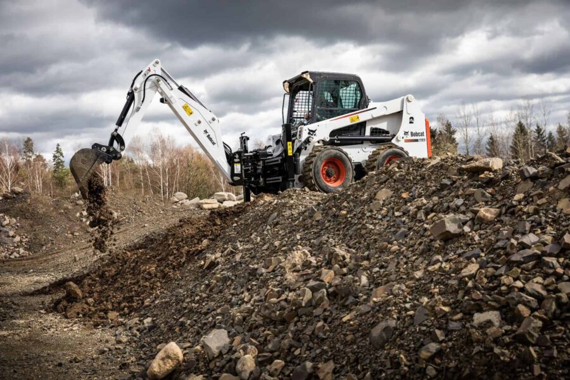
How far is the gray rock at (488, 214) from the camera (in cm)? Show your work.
Opposite edges: (476, 214), (499, 214)
Actual span ≈ 23.7 cm
Apparent span = 499 - 476 = 23 px
Focal length ≈ 520 px
Distance = focal length × actual span / apparent span = 520 × 23.7 / 23 = 535.8 cm
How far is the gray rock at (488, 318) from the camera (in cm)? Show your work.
Opposite edges: (472, 318), (501, 318)
Actual span ≈ 23.1 cm
Apparent span = 501 - 472 = 29 px
Distance = focal length × actual span / apparent span = 520 × 23.1 / 29 = 414.2 cm
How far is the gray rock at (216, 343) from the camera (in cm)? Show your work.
Opposite edges: (204, 348), (228, 336)
Actual span ≈ 28.5 cm
Apparent span = √((228 - 204)² + (348 - 336)²) = 27 px
Distance = focal length × actual span / apparent span = 520 × 28.5 / 27 = 548.9 cm
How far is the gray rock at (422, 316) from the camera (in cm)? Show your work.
Opposite edges: (420, 306), (419, 324)
Actual span ≈ 15.3 cm
Apparent span = √((420 - 419)² + (324 - 306)²) = 18 px
Distance = focal length × actual span / apparent span = 520 × 15.3 / 18 = 442.0 cm
